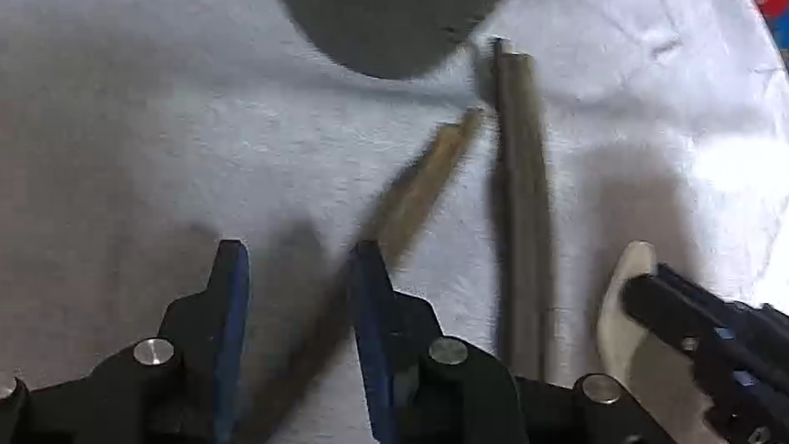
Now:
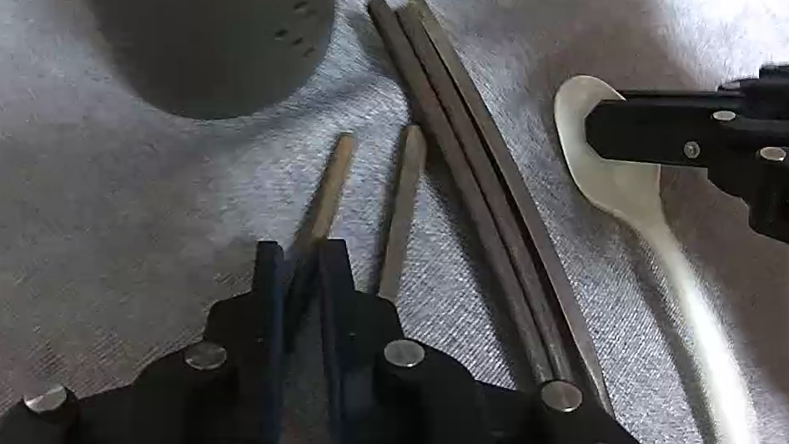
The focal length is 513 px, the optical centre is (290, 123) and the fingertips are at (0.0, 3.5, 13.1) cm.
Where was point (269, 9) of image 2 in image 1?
[451, 7]
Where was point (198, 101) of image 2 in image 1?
[345, 46]
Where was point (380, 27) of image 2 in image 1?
[497, 63]
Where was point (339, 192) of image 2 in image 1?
[442, 174]
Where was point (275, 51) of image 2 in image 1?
[428, 40]
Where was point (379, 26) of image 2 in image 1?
[496, 62]
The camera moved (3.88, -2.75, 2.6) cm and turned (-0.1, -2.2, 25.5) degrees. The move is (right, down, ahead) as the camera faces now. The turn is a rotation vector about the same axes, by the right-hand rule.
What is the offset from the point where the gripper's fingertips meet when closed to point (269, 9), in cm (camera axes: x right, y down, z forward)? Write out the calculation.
In image 1: (451, 7)
Lens distortion: small
With the camera's turn undone = (451, 7) rotated by (0.1, 2.2, -25.5) degrees = (405, -58)
Disparity in x = 405 - 269 = 136 px
Pixels from centre = 405 - 290 = 115 px
Depth = (focal length * move right - pixels from centre * move ahead) / disparity = (513 * 3.88 - 115 * 2.6) / 136 = (1990.44 - 299) / 136 = 1691.44 / 136 = 12.4 cm
Right of the camera = (x - centre x) * depth / focal length = (269 - 290) * 12.4 / 513 = -0.5 cm
Down from the camera = (y - centre y) * depth / focal length = (9 - 123) * 12.4 / 513 = -2.8 cm
From the fingertips = (right, down, depth) - fingertips = (-0.5, -2.8, 12.4) - (0.0, 3.5, 13.1) = (-0.5, -6.3, -0.7) cm
Between the fingers? no
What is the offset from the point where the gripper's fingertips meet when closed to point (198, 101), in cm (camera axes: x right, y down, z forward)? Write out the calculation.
In image 1: (345, 46)
Lens distortion: small
With the camera's turn undone = (345, 46) rotated by (0.1, 2.2, -25.5) degrees = (325, 24)
Disparity in x = 325 - 198 = 127 px
Pixels from centre = 325 - 290 = 35 px
Depth = (focal length * move right - pixels from centre * move ahead) / disparity = (513 * 3.88 - 35 * 2.6) / 127 = (1990.44 - 91) / 127 = 1899.44 / 127 = 15.0 cm
Right of the camera = (x - centre x) * depth / focal length = (198 - 290) * 15.0 / 513 = -2.7 cm
Down from the camera = (y - centre y) * depth / focal length = (101 - 123) * 15.0 / 513 = -0.6 cm
From the fingertips = (right, down, depth) - fingertips = (-2.7, -0.6, 15.0) - (0.0, 3.5, 13.1) = (-2.7, -4.1, 1.9) cm
Between the fingers? no
